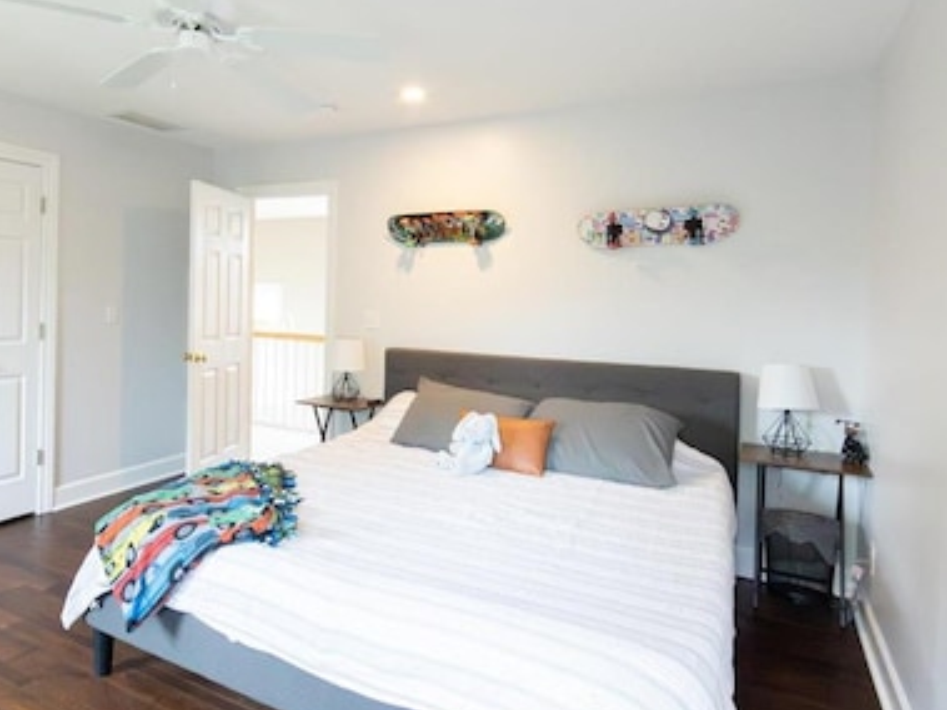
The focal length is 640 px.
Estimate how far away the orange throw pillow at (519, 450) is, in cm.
300.2
